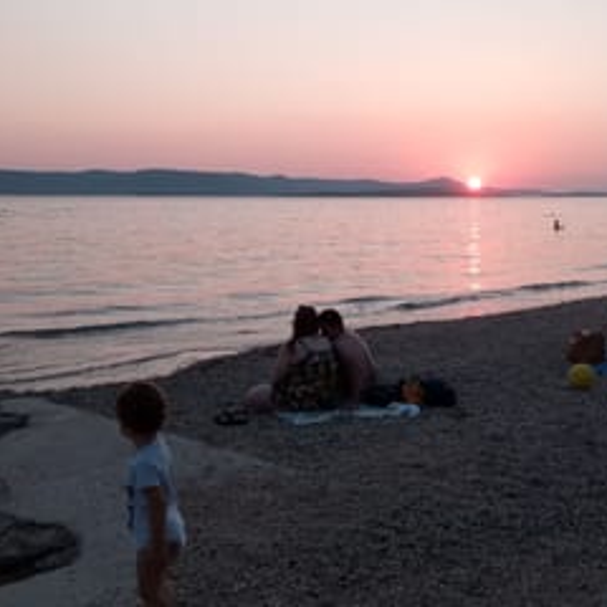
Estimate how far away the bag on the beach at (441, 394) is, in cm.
960.9
